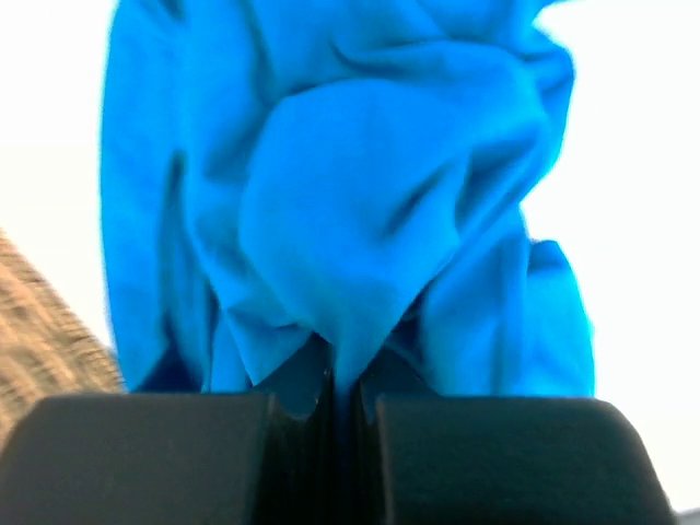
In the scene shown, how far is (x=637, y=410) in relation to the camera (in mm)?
188

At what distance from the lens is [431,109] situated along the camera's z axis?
0.390ft

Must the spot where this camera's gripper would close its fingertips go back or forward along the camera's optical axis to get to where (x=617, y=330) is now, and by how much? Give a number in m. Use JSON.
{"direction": "forward", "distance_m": 0.028}

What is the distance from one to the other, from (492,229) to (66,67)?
0.645 feet

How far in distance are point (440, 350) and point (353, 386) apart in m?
0.039

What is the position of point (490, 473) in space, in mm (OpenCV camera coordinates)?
(10, 15, 31)

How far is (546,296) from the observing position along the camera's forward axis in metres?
0.134

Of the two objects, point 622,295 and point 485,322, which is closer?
point 485,322

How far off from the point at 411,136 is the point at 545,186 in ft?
0.239

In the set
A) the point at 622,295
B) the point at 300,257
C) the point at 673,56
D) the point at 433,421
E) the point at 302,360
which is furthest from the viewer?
the point at 622,295

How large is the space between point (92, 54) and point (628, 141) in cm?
22.0

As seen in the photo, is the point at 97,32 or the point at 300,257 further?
the point at 97,32

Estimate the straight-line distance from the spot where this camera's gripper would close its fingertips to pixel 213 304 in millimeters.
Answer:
47

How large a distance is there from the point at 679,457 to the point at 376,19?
0.734 feet

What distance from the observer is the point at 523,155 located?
0.125m

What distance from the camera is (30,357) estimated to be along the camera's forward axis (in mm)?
202

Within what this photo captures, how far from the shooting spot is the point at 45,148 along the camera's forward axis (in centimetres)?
20.6

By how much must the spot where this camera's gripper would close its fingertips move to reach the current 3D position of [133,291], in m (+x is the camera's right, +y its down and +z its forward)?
(-0.080, -0.010, 0.010)

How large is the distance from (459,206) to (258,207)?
59 mm

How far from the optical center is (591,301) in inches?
6.88

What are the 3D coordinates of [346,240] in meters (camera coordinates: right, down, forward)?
(-0.002, -0.007, 0.118)

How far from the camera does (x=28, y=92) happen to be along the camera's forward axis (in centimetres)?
19.7

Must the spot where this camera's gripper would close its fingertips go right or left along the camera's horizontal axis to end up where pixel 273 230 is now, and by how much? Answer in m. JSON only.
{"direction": "left", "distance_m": 0.020}

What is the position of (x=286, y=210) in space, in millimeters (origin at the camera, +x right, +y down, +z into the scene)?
(-19, -16, 121)

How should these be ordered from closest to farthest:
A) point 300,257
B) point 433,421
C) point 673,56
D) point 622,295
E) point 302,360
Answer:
point 433,421, point 302,360, point 300,257, point 673,56, point 622,295

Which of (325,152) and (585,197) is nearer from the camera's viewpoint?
(325,152)

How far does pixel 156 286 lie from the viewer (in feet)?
0.512
